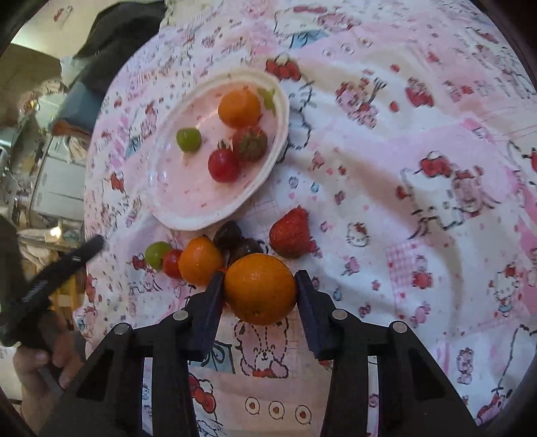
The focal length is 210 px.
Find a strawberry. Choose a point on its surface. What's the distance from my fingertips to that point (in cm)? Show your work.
Where the fingertips would meet: pixel (261, 280), depth ≈ 12.9 cm
Strawberry: pixel (289, 232), depth ≈ 13.9 cm
Ahead = object depth − fingertip depth = 13.9 − 12.9 = 1.0 cm
Right of the fingertips ≈ 1.9 cm
Down from the fingertips ≈ -3.0 cm
Total distance = √(ahead² + right² + down²) = √(1.0² + 1.9² + (-3.0)²) = 3.7 cm
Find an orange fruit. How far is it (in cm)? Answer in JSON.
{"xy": [260, 291], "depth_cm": 9.9}
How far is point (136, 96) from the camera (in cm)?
33.9
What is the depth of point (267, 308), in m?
0.099
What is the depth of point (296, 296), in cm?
10.6
